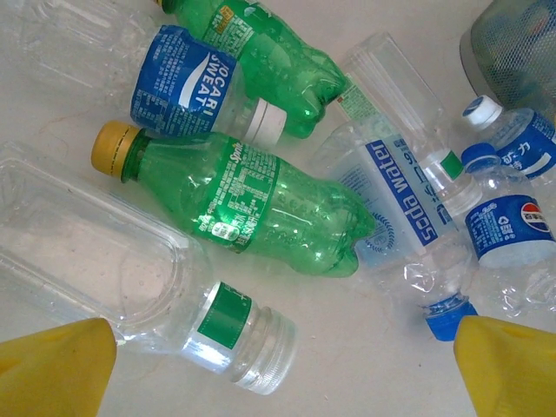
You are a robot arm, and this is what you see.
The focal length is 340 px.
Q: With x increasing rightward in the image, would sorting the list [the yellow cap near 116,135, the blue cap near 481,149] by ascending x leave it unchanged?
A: yes
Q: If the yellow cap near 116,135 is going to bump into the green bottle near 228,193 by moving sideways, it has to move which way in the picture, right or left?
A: right
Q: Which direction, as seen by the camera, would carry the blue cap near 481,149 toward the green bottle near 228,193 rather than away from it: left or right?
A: left
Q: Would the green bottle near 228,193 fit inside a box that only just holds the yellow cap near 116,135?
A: no
